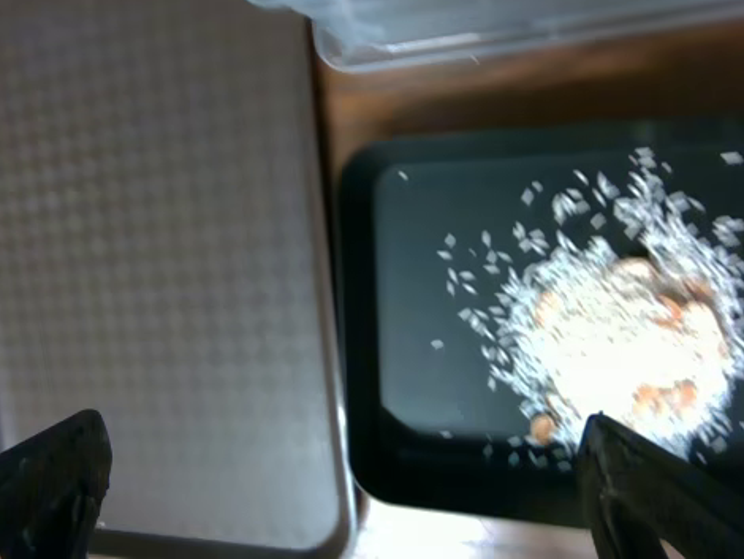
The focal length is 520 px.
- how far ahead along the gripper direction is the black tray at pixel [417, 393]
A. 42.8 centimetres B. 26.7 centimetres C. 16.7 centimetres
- C
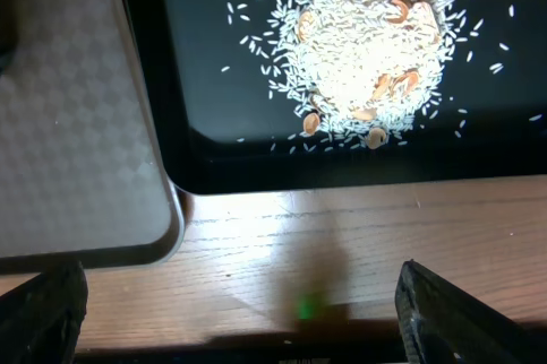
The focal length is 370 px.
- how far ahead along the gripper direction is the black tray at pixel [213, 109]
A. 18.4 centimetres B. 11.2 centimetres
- A
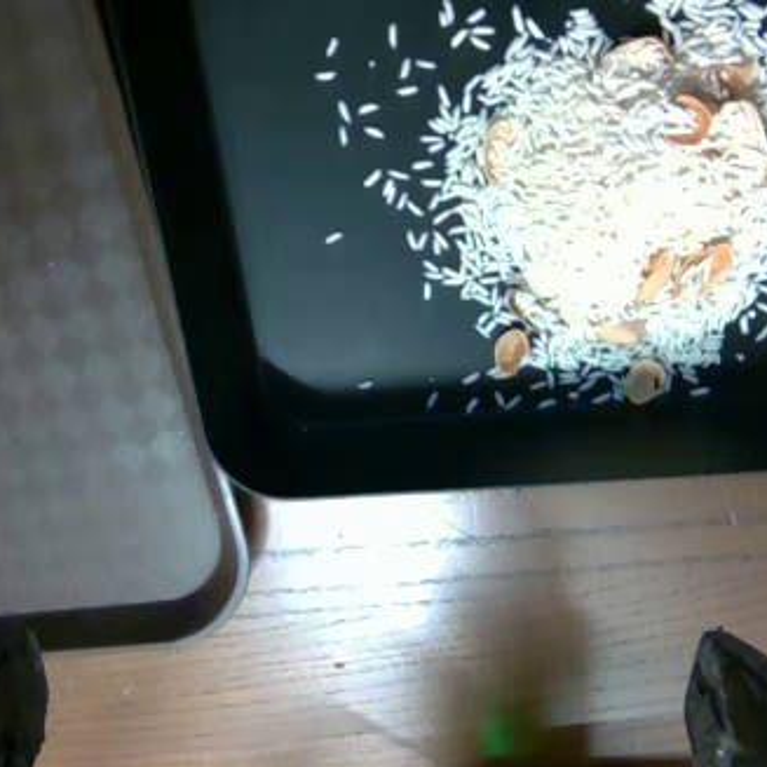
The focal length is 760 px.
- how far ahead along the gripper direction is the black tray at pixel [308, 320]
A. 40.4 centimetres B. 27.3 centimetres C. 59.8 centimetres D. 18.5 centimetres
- D
